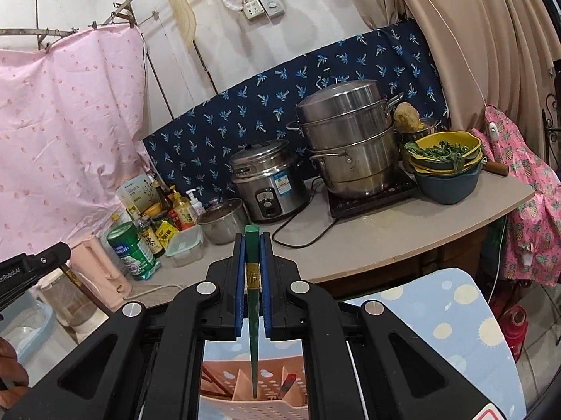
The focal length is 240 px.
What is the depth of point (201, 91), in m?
1.12
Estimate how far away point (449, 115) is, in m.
0.68
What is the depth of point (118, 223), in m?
0.92
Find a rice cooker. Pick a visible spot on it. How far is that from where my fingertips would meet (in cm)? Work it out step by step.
Where the fingertips would meet: at (255, 248), depth ≈ 12.9 cm
Rice cooker: at (270, 185), depth ≈ 79.2 cm
Forward = object depth - fingertip depth = 79.2 - 12.9 = 66.3 cm
Right of the fingertips ≈ 5.4 cm
Down from the fingertips ≈ -2.7 cm
Straight-line distance = √(forward² + right² + down²) = √(66.3² + 5.4² + (-2.7)²) = 66.6 cm
